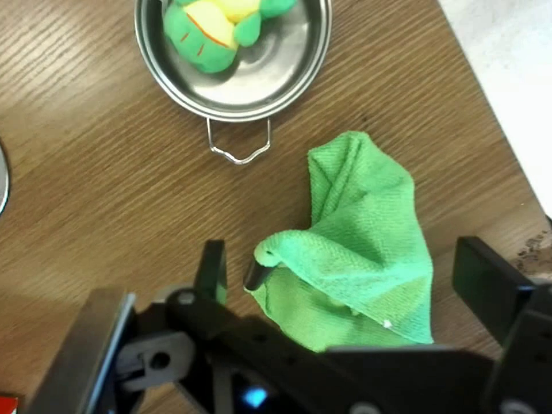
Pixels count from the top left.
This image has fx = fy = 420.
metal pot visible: true
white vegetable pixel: not in frame
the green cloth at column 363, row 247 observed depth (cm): 21
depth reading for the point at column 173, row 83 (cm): 22
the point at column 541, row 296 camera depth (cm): 12
